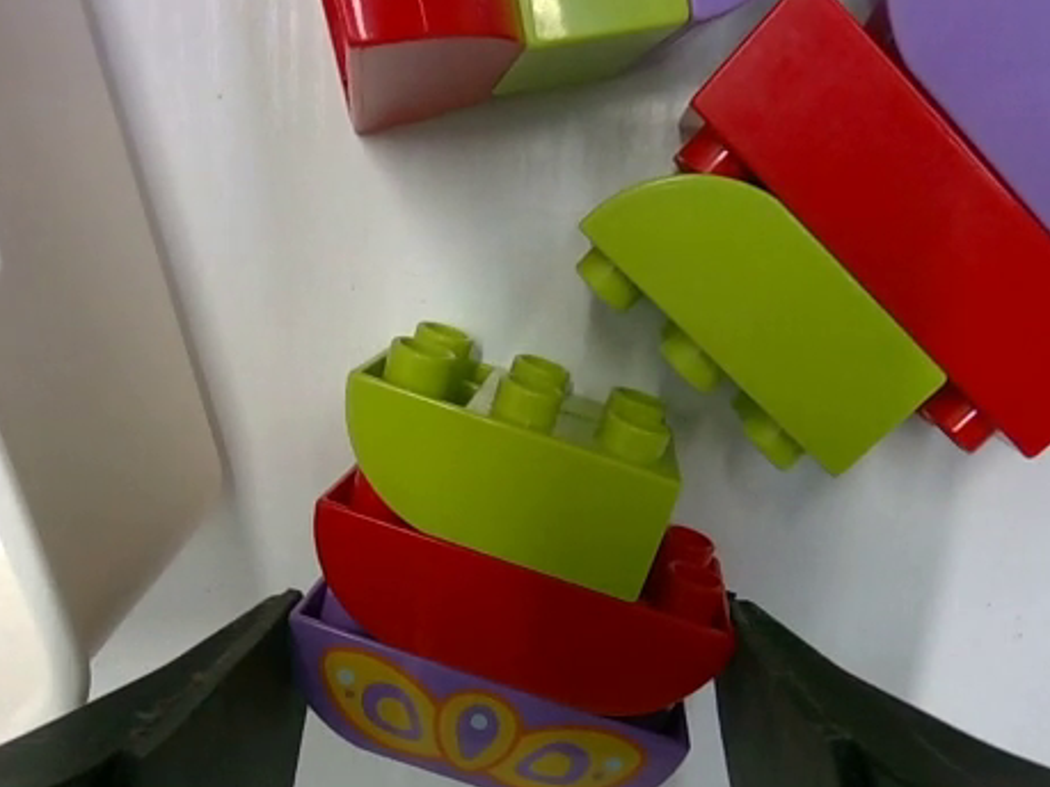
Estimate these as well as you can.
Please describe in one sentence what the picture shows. The picture shows a dark gripper holding a stack of purple, red and yellow-green toy bricks above a white surface, with further toy bricks lying nearby.
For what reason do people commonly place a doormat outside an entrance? A doormat allows people to wipe dirt and moisture from their shoes before entering.
Can the hand, opened 4 cm, get around the yellow-green curved brick seen at column 776, row 319? Write 1 for yes and 0 for no. 1
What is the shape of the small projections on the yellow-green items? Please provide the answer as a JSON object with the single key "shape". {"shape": "cylindrical"}
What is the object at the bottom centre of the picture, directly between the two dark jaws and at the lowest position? A purple patterned toy brick
